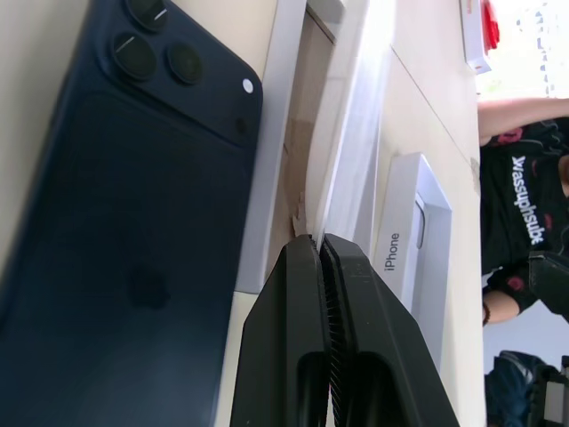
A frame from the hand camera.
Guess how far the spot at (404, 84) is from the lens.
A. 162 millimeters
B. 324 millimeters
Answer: B
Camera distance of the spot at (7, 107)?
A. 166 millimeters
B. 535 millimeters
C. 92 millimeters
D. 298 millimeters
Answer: C
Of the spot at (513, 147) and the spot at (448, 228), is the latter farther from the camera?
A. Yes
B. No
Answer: B
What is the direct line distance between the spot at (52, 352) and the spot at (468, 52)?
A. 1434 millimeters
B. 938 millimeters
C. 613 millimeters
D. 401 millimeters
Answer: C
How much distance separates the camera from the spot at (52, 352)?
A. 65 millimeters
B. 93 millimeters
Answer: B
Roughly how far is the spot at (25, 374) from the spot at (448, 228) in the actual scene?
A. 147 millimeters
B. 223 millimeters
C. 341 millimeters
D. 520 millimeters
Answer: C
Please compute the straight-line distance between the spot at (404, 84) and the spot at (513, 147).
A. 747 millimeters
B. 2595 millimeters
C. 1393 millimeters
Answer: A
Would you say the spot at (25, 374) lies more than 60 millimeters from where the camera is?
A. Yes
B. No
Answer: A
